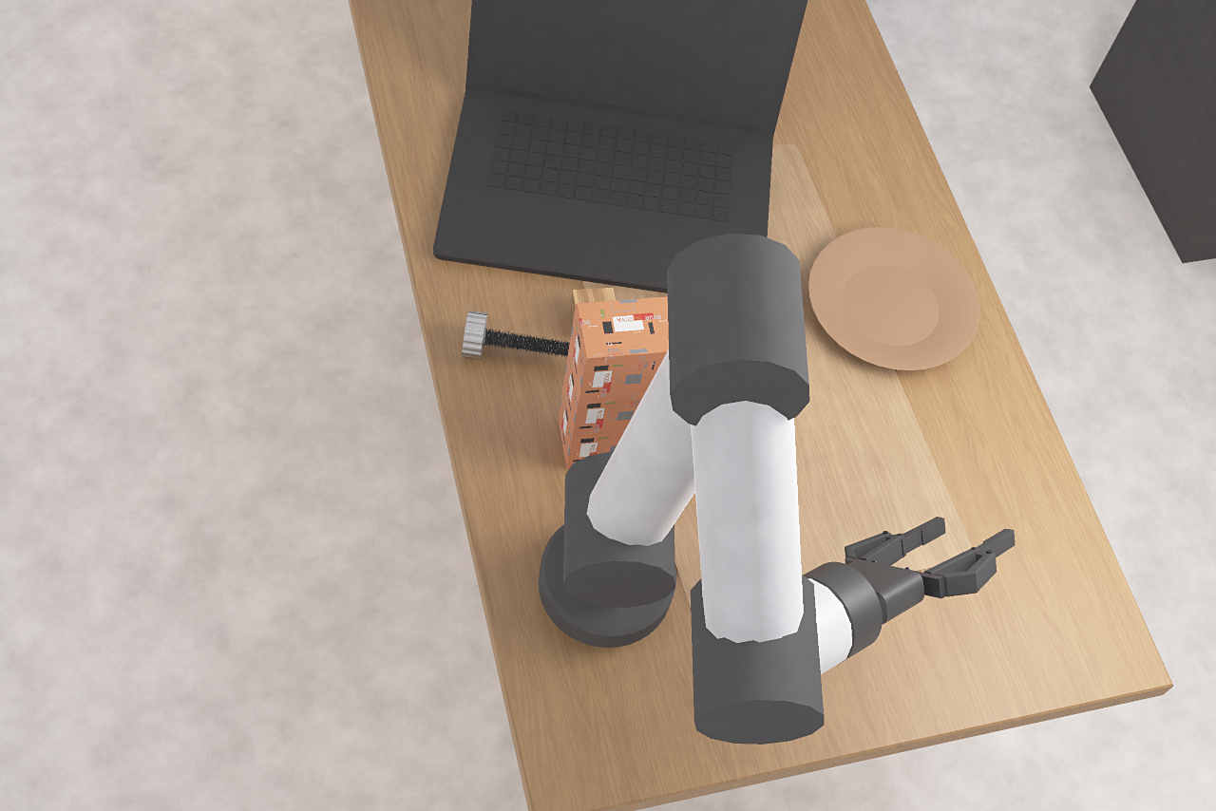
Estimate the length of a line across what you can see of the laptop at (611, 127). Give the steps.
Physical size ≈ 35.3 cm
Opposite edges: (462, 105), (772, 152)
Size in the image = √((772 − 462)² + (152 − 105)²) = 314 px
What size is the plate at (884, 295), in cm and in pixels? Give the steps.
Physical size ≈ 18.4 cm
Opposite edges: (812, 268), (975, 329)
Size in the image = √((975 − 812)² + (329 − 268)²) = 174 px
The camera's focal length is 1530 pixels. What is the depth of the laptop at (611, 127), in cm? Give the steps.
Distance from the camera = focal length × physical size ÷ size in the image = 1530 × 35.3 ÷ 314 = 172.0 cm
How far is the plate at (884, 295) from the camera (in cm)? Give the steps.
Distance from the camera = focal length × physical size ÷ size in the image = 1530 × 18.4 ÷ 174 = 161.8 cm
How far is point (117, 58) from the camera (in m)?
2.510
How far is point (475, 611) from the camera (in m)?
2.075
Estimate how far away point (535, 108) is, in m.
1.721
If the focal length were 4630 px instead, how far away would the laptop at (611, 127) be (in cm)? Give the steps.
Distance from the camera = focal length × physical size ÷ size in the image = 4630 × 35.3 ÷ 314 = 520.5 cm
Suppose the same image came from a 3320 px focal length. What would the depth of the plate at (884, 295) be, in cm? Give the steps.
Distance from the camera = focal length × physical size ÷ size in the image = 3320 × 18.4 ÷ 174 = 351.1 cm
